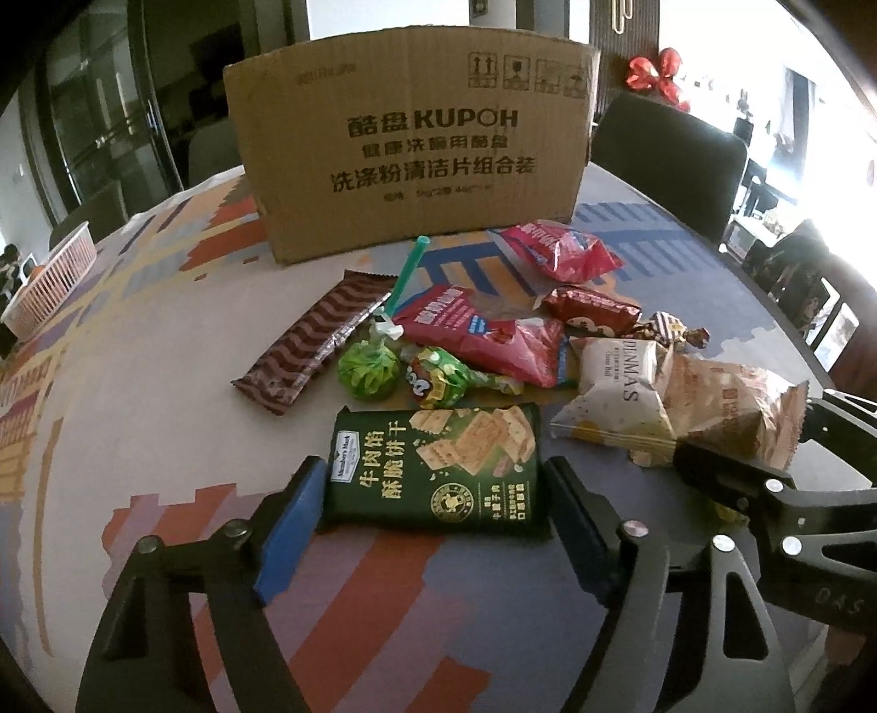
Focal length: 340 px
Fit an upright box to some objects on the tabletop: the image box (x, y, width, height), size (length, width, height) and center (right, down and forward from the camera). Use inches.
green lollipop: [337, 341, 63, 60], [0.9, 0.7, 1.0], [-1.1, 0.4, 5.4] in

